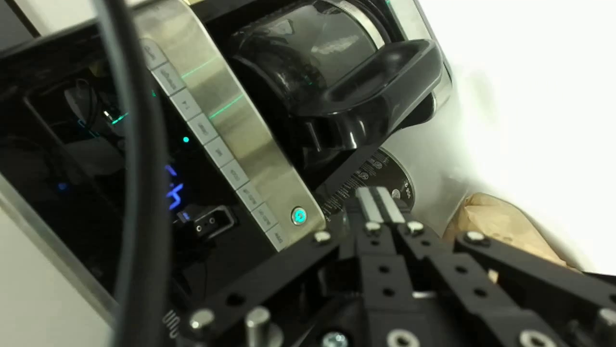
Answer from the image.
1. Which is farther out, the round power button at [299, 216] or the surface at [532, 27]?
surface at [532, 27]
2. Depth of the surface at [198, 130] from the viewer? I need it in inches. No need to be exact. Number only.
8
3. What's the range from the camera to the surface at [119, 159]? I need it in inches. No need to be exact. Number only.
7
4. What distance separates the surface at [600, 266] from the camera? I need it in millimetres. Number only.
410
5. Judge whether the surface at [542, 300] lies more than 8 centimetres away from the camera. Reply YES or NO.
YES
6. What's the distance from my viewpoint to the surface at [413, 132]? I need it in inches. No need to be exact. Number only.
18
